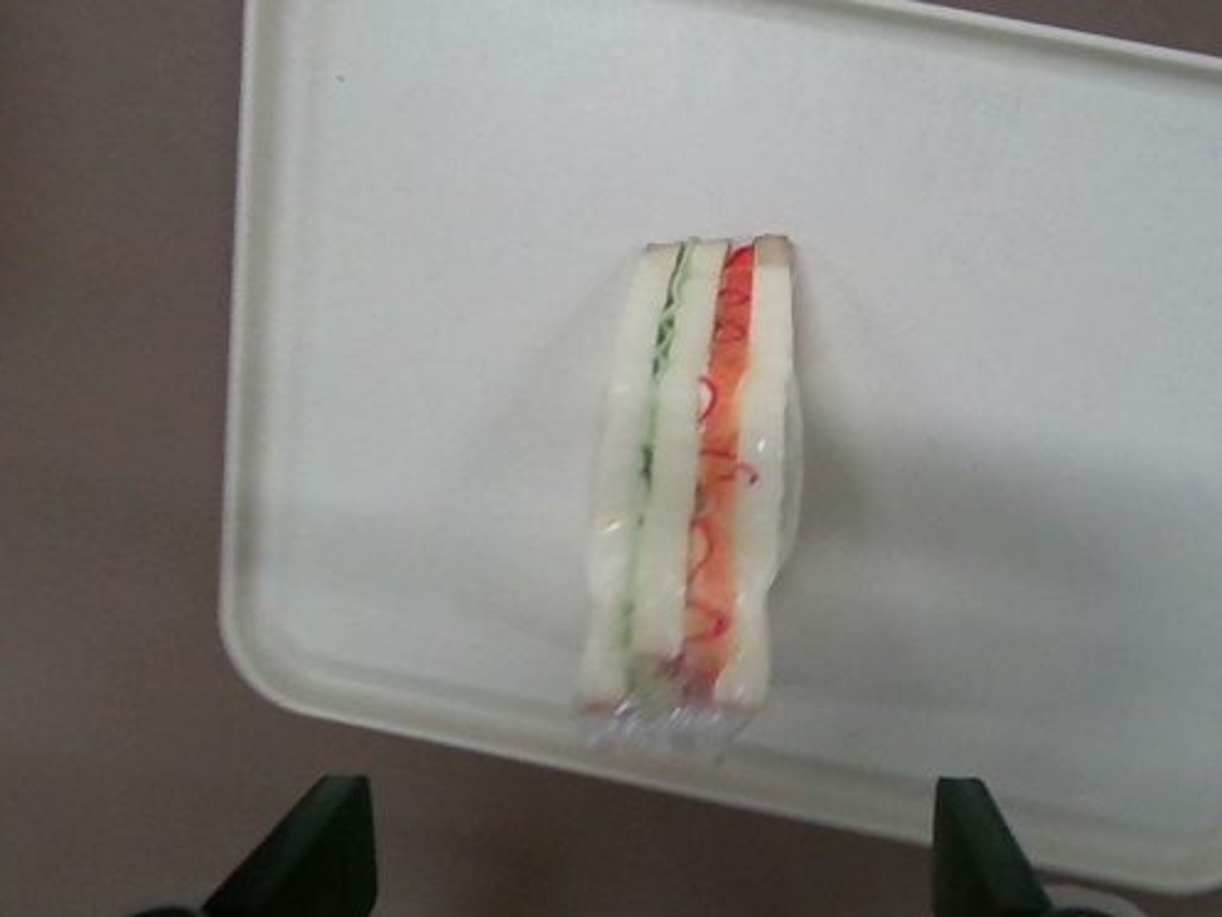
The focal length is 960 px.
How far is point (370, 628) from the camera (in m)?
0.348
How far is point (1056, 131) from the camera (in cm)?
28.5
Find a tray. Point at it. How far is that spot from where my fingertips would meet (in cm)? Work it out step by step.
Where the fingertips would meet: at (661, 790), depth ≈ 16.3 cm
Tray: at (1117, 374), depth ≈ 30.1 cm
Forward = object depth - fingertip depth = 30.1 - 16.3 = 13.8 cm
Right of the fingertips ≈ 13.4 cm
Down from the fingertips ≈ -8.7 cm
Distance = sqrt(forward^2 + right^2 + down^2) = sqrt(13.8^2 + 13.4^2 + (-8.7)^2) = 21.1 cm
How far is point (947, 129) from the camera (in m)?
0.288
